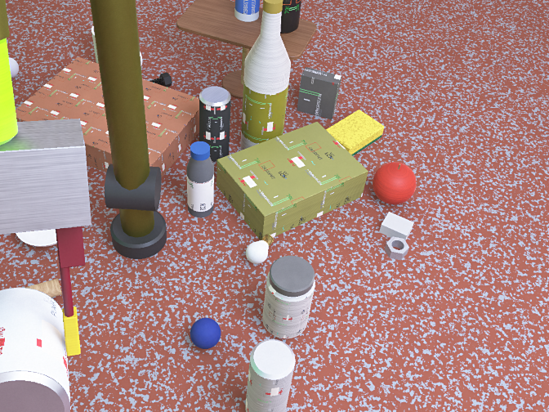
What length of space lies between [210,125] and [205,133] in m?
0.024

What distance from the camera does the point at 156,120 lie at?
1.153 meters

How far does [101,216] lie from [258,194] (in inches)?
10.27

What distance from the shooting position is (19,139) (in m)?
0.408

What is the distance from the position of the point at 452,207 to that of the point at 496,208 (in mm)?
79

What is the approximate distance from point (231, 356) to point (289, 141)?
0.397 metres

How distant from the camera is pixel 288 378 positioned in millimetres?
762

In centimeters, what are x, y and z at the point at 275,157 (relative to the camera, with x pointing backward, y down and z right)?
(-109.6, -8.2, 0.2)

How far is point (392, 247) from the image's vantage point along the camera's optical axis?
3.421 ft

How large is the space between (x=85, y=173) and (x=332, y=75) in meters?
0.877

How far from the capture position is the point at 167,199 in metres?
1.099

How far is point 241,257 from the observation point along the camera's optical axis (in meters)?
1.026

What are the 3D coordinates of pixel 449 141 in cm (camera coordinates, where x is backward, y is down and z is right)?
(-125.8, -12.4, 33.8)

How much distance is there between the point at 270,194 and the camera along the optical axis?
3.397 feet

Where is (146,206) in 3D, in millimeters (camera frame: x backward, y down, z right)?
(-931, 1, -183)

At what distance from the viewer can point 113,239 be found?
992 millimetres

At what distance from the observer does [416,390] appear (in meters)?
0.893
